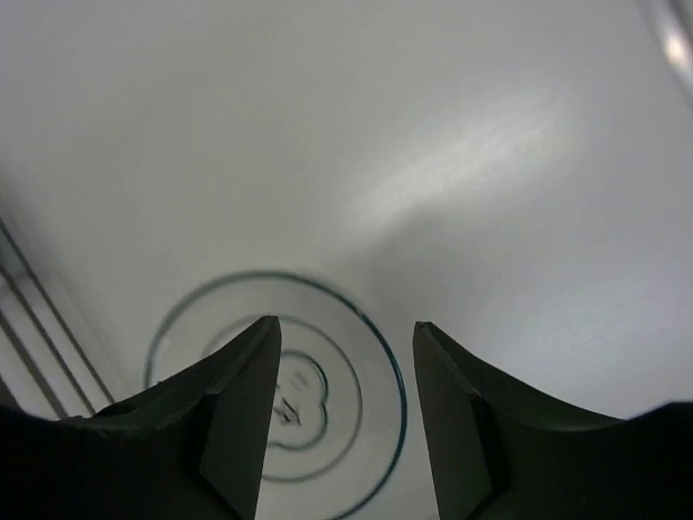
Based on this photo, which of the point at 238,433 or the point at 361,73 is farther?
the point at 361,73

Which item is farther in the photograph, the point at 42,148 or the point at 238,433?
the point at 42,148

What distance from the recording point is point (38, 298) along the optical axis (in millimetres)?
367

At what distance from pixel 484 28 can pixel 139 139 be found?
10.52 inches

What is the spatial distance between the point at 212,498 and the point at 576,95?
1.040ft

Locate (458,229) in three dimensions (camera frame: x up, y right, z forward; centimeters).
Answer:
(2.2, 7.9, 30.9)

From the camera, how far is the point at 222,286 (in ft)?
1.116

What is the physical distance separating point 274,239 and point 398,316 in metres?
0.108

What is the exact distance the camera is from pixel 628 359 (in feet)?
0.973

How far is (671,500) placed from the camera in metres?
0.033

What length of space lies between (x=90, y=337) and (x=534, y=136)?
379mm

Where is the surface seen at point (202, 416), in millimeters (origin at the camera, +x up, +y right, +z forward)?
(-26, -24, 73)

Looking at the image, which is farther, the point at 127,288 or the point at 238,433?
the point at 127,288

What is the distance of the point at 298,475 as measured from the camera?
1.126 feet

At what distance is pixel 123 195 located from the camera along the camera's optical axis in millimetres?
347

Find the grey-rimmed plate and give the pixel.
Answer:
(343, 396)

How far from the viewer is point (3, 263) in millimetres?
368

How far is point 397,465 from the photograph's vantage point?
0.330 metres
